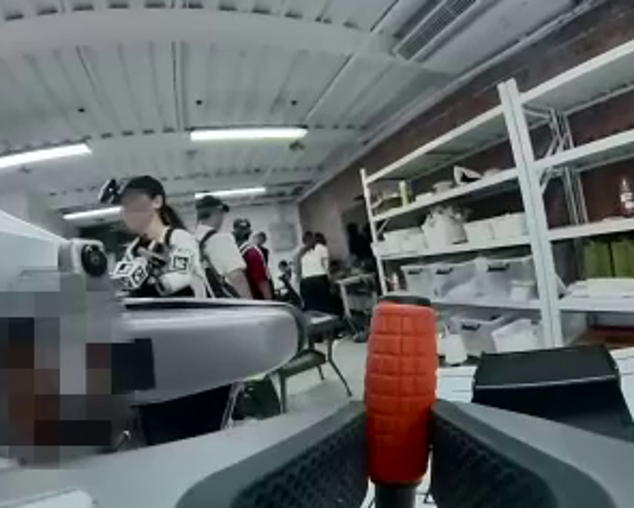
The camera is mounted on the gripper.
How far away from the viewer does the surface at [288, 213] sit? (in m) Somewhere near 6.25 metres.
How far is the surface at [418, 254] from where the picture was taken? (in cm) About 286 centimetres from the camera.
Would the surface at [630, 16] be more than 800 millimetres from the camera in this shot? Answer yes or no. yes
